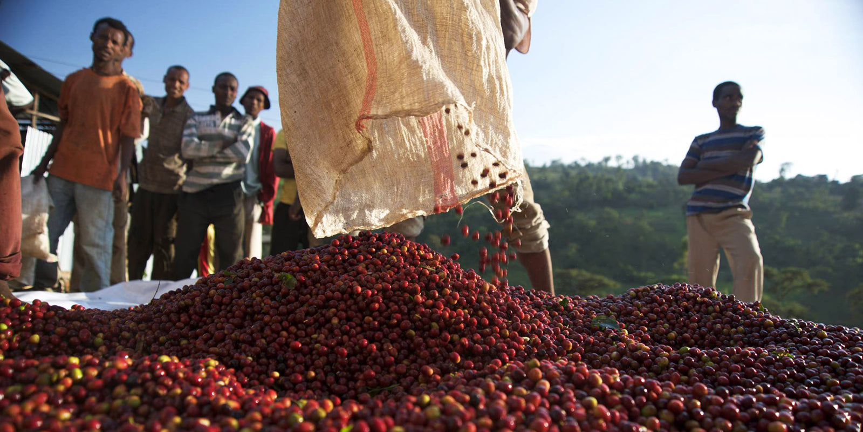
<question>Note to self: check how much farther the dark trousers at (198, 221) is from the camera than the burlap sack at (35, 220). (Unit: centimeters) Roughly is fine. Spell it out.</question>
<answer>Seventy-seven centimetres.</answer>
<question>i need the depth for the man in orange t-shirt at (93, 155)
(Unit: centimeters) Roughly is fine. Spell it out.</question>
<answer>Three hundred sixty centimetres.</answer>
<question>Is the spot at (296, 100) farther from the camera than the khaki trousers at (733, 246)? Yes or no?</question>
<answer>No.</answer>
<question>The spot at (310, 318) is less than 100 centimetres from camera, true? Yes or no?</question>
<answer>No.</answer>
